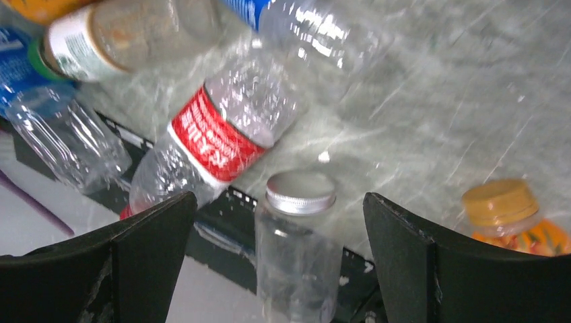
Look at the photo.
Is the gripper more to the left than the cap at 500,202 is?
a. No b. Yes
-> b
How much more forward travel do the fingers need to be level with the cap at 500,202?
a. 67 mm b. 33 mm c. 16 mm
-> c
